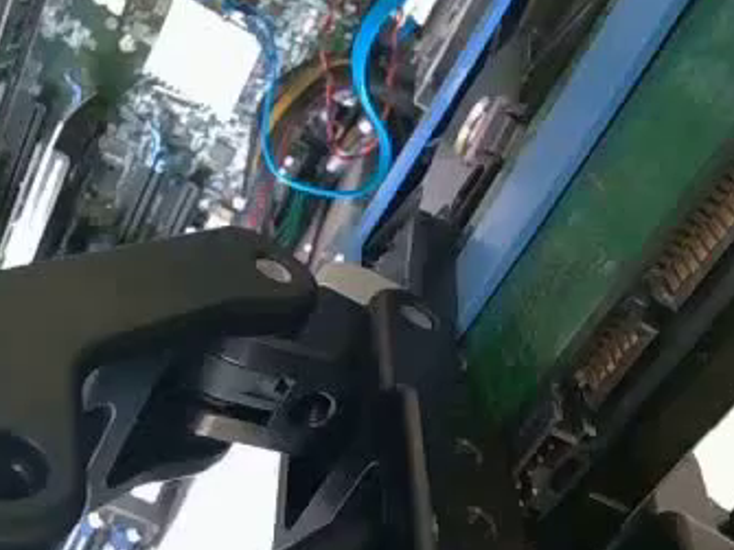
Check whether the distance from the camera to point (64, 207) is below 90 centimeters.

Yes

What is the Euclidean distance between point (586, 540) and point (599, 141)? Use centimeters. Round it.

I get 6 centimeters.

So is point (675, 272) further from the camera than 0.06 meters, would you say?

Yes

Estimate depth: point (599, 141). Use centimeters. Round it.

12 centimeters.

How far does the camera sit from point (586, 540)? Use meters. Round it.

It's 0.11 meters away.

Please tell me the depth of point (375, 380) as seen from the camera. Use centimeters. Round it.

The camera is 10 centimeters from point (375, 380).

